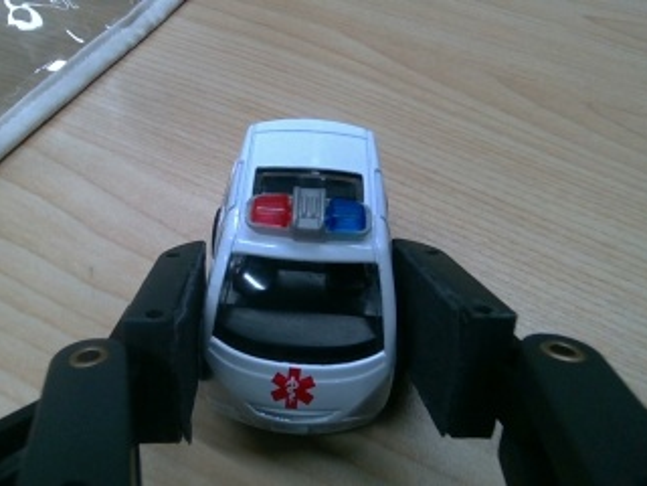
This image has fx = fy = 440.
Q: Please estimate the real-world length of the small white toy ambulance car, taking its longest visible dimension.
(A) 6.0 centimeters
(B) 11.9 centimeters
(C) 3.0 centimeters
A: A
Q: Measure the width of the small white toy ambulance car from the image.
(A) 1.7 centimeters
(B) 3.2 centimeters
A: B
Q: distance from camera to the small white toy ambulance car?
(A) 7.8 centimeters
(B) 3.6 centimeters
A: A
